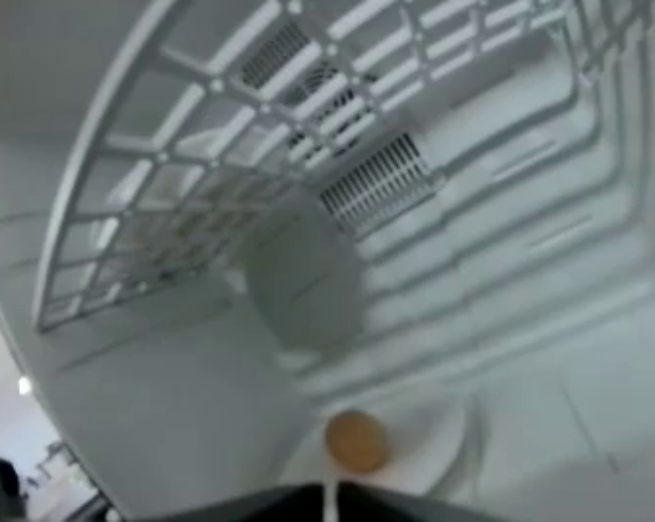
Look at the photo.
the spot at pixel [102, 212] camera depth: 4.3 inches.
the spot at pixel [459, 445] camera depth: 5.6 inches.
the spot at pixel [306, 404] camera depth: 11.2 inches.
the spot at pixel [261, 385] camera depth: 10.1 inches.
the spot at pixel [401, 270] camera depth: 9.5 inches.
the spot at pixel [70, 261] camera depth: 4.7 inches.
